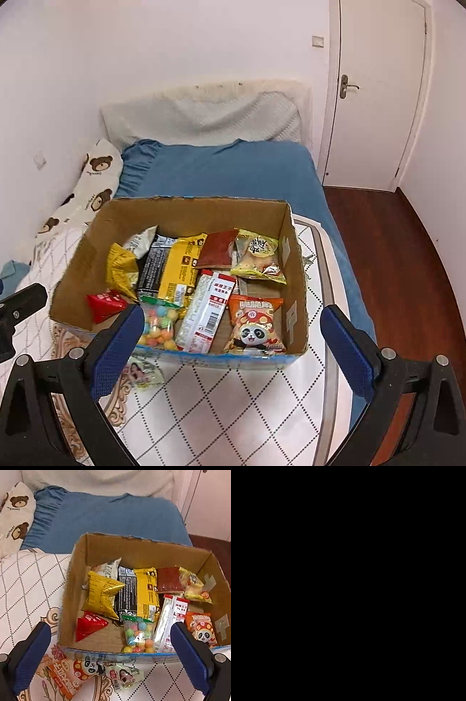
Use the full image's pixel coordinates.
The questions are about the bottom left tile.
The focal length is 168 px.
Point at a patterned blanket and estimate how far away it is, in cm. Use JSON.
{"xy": [5, 598], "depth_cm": 35.1}
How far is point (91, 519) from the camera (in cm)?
110.9
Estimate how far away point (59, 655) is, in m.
0.287
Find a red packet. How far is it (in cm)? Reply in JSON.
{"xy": [88, 627], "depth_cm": 28.6}
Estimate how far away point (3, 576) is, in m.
0.384
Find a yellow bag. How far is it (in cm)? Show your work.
Pixel: (103, 596)
Edges: (99, 615), (106, 577)
Size in the image = √((106 − 99)² + (615 − 577)²) = 39 px
Real size ≈ 7.3 cm
Depth = focal length × real size / size in the image = 168 × 7.3 / 39 = 31.4 cm
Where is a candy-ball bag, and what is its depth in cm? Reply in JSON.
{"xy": [138, 634], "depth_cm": 28.7}
